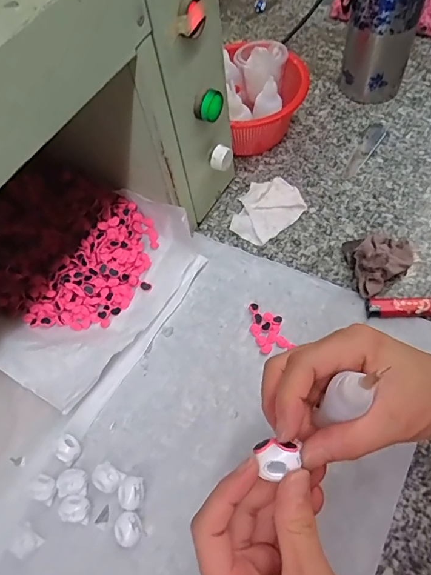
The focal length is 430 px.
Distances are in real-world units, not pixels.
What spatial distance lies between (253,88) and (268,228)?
0.645 feet

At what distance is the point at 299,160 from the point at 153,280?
0.813ft

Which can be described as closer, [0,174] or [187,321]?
[0,174]

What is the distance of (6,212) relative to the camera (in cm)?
48.3

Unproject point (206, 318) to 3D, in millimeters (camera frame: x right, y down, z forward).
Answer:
(-10, 32, 452)

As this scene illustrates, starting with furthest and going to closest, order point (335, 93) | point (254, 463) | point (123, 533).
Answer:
1. point (335, 93)
2. point (123, 533)
3. point (254, 463)

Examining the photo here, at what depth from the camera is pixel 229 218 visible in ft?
1.681

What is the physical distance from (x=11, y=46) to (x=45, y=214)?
0.278 meters

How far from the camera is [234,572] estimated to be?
0.696ft

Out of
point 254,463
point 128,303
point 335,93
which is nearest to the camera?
point 254,463

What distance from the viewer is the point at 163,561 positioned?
35.1 cm

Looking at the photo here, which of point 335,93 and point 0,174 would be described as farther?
point 335,93

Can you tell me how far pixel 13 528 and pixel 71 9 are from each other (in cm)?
39.2

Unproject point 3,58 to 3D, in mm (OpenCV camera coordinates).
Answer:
(-108, -117, 221)

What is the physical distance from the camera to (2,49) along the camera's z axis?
0.219 metres

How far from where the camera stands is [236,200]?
0.524 m

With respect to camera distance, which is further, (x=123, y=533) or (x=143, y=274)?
(x=143, y=274)

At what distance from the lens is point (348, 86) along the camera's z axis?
1.910 ft

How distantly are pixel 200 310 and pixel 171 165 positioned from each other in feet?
0.497

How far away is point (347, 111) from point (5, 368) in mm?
518

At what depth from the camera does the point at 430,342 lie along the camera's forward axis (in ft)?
1.370

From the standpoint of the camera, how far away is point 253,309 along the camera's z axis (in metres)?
0.447

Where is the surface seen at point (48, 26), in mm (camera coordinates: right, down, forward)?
(-90, -141, 234)
